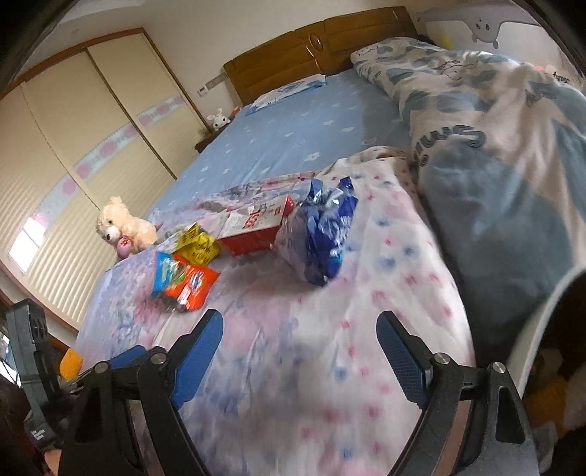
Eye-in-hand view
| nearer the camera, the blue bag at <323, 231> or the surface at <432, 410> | The surface at <432, 410>. |
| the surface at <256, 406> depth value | 5.3 inches. |
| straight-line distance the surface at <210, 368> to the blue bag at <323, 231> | 6.0 inches. |
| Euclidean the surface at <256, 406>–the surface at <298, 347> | 2.2 inches. |
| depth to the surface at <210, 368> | 6.7 inches. |
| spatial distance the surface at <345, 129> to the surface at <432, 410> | 26.9 inches. |
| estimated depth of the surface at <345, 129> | 23.0 inches. |
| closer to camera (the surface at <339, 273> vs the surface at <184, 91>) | The surface at <339, 273>. |
